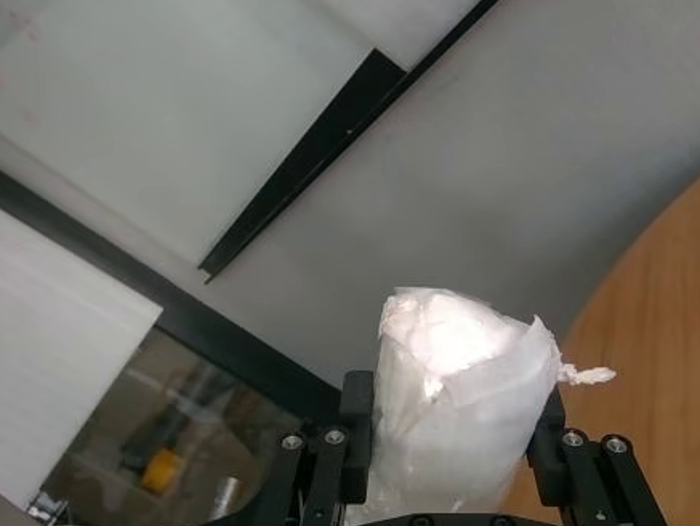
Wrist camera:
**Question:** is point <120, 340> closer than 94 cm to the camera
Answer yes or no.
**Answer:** No

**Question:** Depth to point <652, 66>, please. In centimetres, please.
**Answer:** Roughly 54.2 cm

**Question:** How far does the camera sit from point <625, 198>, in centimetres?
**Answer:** Roughly 71.0 cm

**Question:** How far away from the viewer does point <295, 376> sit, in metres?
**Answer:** Roughly 2.370 m

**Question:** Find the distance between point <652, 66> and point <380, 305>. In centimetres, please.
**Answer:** Roughly 96.3 cm

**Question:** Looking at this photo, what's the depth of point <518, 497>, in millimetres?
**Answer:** Roughly 518 mm

